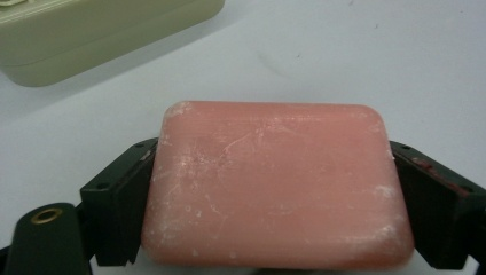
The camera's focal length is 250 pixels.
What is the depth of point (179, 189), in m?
0.069
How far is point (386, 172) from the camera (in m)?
0.072
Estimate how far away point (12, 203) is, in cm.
9.8
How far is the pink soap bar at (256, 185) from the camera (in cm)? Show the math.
Real span ≈ 7.1 cm
Endpoints: (151, 183), (399, 188)
Span in pixels = sqrt((399 - 151)^2 + (188 - 183)^2) = 248 px
Distance from the camera = focal length * real span / span in pixels = 250 * 7.1 / 248 = 7.2 cm
